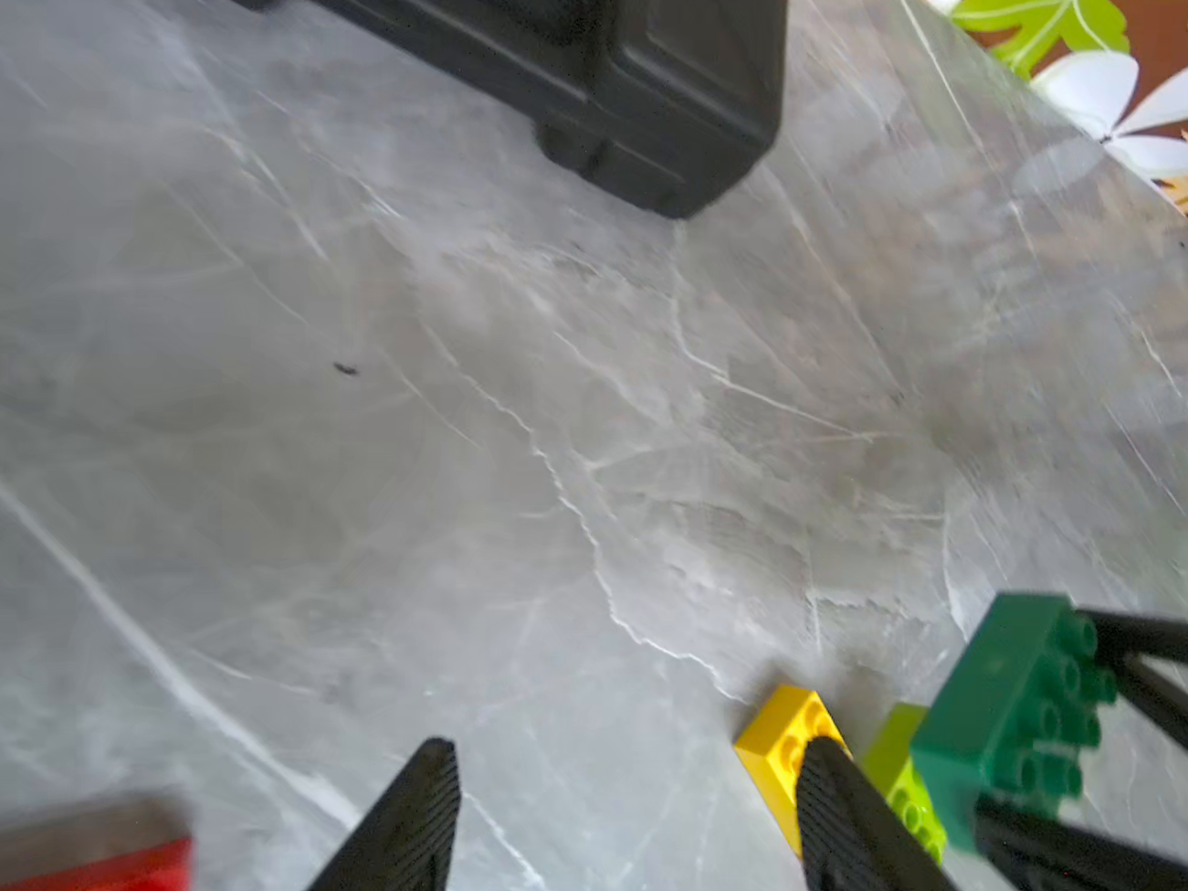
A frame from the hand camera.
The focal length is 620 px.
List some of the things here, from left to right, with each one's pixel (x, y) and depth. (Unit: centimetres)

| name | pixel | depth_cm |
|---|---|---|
| yellow toy brick | [772, 748] | 21.8 |
| lime green toy brick | [1012, 720] | 14.9 |

